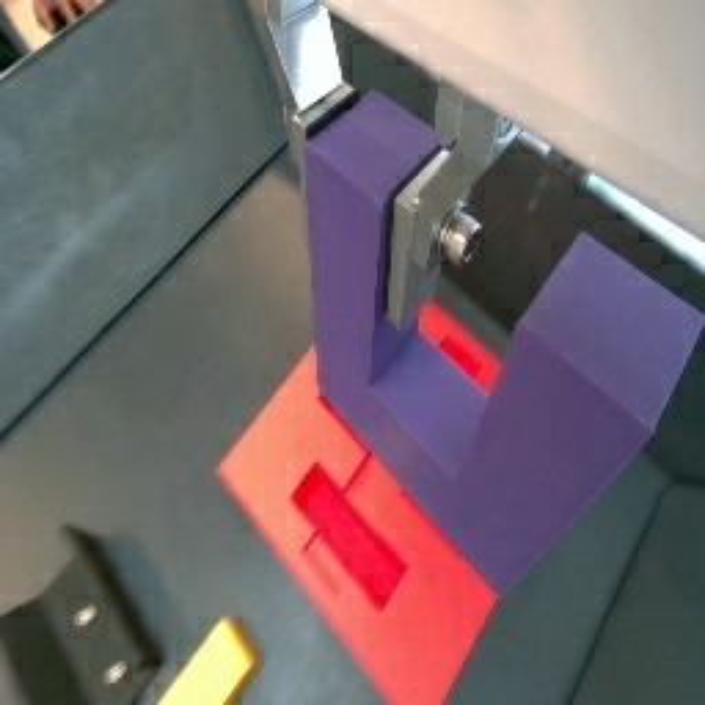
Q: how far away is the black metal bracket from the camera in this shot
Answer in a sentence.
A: The black metal bracket sits about 385mm away.
